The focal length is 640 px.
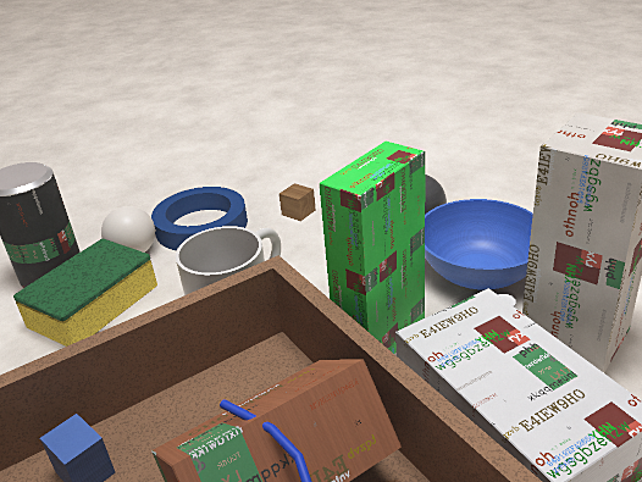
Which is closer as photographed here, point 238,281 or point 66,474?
point 66,474

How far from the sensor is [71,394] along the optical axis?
499mm

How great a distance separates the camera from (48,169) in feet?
2.141

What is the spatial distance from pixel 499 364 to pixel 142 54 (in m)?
1.174

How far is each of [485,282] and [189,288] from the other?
0.267 metres

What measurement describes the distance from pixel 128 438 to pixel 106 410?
32 mm

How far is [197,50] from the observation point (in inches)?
54.63

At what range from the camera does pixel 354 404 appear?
0.417m

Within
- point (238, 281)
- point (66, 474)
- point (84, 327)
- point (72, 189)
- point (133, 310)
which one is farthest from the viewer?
point (72, 189)

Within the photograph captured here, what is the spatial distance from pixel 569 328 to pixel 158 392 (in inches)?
13.46

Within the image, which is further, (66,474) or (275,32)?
(275,32)

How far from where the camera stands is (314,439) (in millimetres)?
402

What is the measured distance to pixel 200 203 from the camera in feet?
2.619

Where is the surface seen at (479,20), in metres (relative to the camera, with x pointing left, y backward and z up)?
(-0.357, -1.431, 0.499)

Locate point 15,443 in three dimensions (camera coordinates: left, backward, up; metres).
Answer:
(0.226, -0.490, -0.150)

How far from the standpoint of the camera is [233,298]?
548 mm

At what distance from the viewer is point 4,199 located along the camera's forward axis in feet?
2.037
